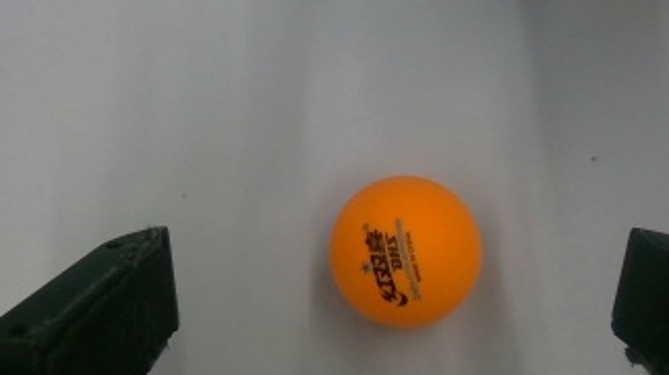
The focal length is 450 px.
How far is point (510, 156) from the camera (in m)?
0.148
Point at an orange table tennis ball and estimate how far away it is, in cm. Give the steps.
Pixel: (404, 239)
Endpoints: (330, 251), (479, 251)
Size in the image = 479 - 330 = 149 px
Actual size ≈ 3.8 cm
Distance = focal length · actual size / size in the image = 450 · 3.8 / 149 = 11.5 cm
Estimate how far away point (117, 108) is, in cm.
17.3
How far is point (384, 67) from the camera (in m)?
0.162
